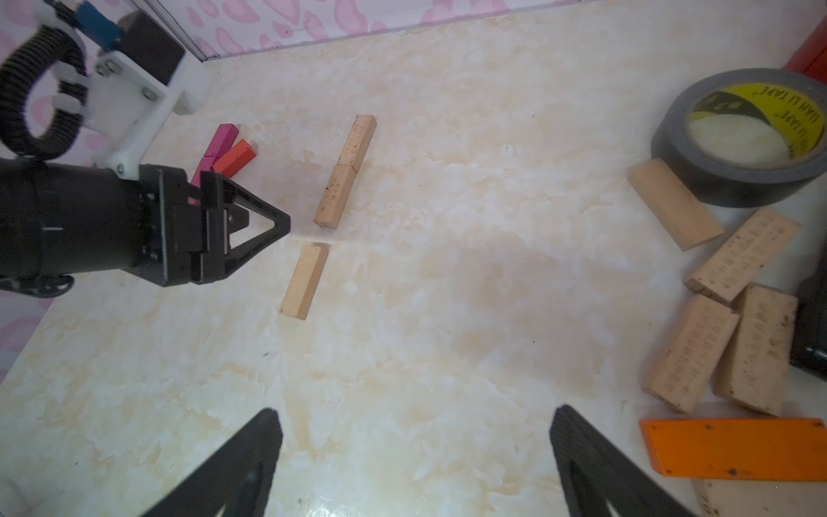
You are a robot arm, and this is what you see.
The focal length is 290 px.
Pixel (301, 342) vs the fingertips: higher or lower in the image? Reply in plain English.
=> Pixel (301, 342) is higher in the image.
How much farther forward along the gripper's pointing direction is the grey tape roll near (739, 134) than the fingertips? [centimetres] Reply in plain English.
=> Along the gripper's pointing direction, the grey tape roll near (739, 134) lies ahead of the fingertips by 21.2 cm.
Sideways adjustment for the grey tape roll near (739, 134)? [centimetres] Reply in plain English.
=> The left-right offset of the grey tape roll near (739, 134) with respect to the end effector is 28.7 cm right.
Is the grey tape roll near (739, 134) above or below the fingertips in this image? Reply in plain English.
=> The grey tape roll near (739, 134) appears above the fingertips in the image.
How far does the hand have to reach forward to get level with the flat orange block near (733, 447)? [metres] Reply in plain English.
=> Only counting the approach direction, the flat orange block near (733, 447) is forward of the fingertip plane by 0.049 m.
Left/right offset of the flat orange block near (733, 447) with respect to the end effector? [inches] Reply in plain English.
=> The horizontal offset in the image from the tool tip to the flat orange block near (733, 447) is 7.7 in right.
